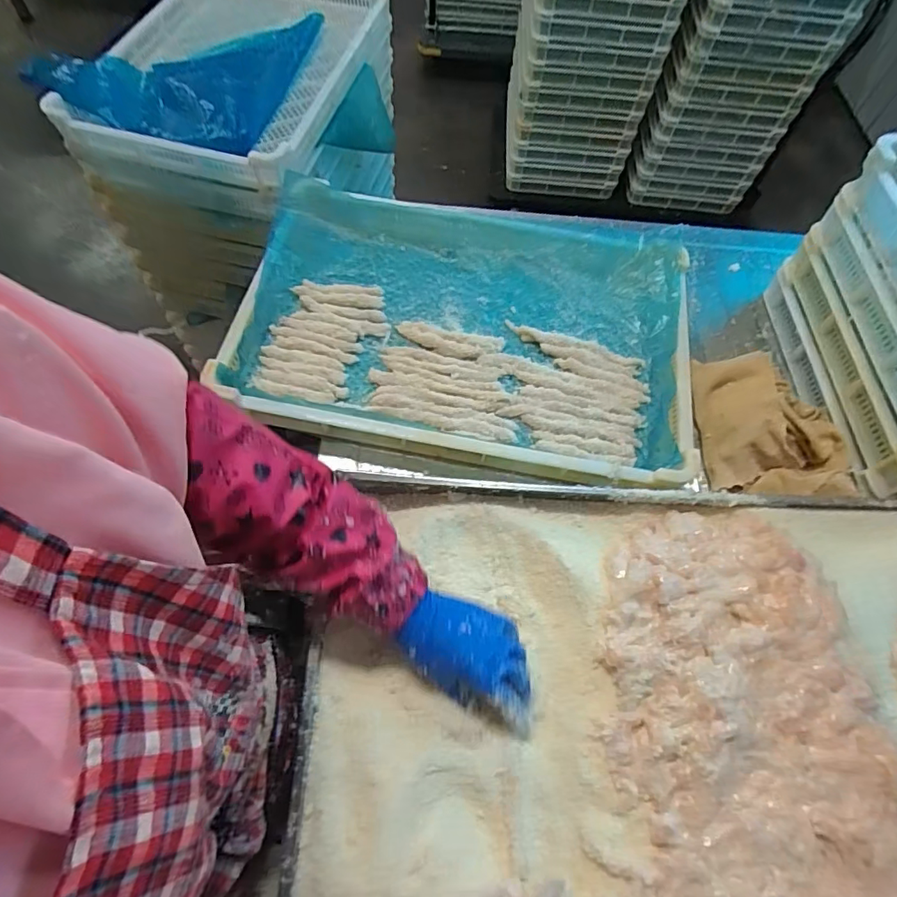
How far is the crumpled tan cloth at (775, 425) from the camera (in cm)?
63.0
